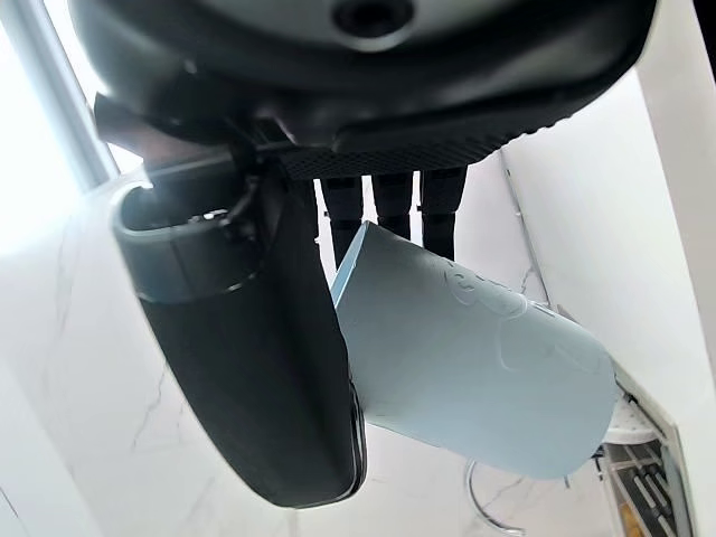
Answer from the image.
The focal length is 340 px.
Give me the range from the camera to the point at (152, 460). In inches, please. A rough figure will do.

The point at (152, 460) sits about 33 in away.

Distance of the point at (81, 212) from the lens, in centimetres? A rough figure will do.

The depth is 76 cm.

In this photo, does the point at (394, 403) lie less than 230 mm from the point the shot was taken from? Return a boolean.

True

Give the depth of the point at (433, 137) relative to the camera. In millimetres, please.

62 mm, roughly.

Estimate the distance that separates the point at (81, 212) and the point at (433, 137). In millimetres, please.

Estimated: 957 mm.

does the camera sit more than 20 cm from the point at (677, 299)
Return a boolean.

True

